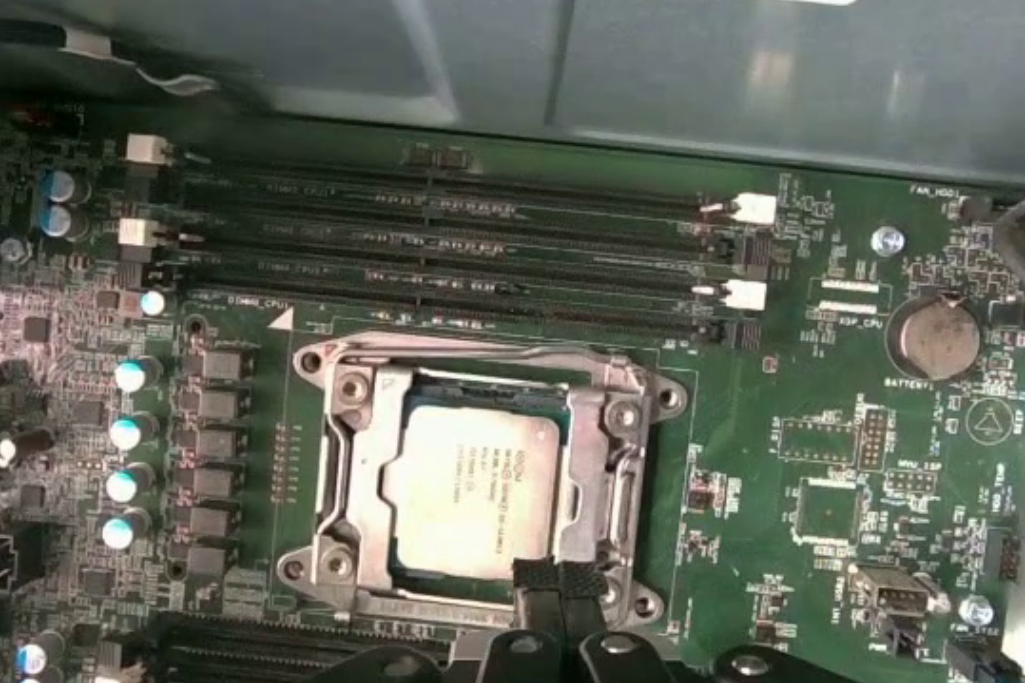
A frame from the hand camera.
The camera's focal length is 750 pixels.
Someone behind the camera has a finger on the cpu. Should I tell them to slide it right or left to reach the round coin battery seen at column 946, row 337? Right.
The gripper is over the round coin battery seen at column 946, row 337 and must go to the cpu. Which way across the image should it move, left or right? Left.
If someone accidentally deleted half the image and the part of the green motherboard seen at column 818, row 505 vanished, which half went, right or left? Right.
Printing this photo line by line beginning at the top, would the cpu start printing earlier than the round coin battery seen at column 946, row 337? No.
